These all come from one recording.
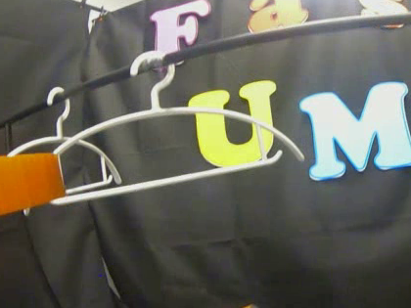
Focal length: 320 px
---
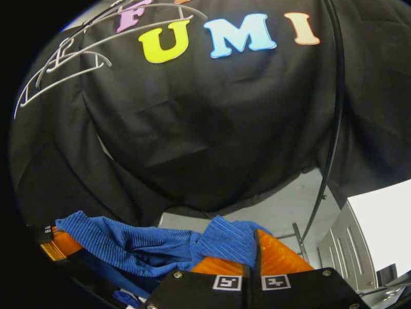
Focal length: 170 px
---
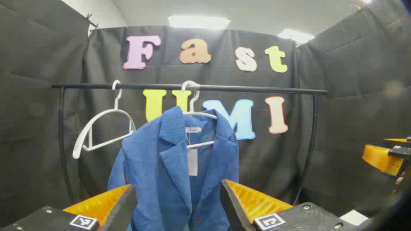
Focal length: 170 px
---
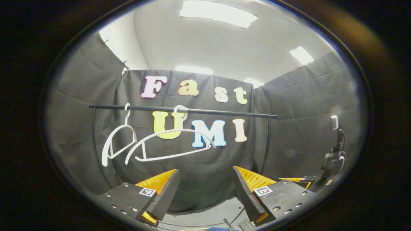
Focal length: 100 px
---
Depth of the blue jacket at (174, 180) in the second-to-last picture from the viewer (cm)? 37 cm
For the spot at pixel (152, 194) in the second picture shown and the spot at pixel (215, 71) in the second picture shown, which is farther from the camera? The spot at pixel (152, 194) in the second picture shown
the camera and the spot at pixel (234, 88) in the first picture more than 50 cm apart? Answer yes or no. Yes
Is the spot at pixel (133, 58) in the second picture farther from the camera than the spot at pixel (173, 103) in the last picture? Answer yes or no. No
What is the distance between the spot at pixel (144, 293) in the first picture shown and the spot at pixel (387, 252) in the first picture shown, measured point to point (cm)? 87 cm
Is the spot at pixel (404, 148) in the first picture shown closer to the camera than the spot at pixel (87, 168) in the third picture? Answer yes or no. Yes
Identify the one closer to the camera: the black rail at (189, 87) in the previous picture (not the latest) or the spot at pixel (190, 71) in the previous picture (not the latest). The black rail at (189, 87) in the previous picture (not the latest)
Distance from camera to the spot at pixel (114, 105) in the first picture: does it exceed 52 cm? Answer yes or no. Yes
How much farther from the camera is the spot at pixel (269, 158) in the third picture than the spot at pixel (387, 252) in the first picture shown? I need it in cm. 41 cm
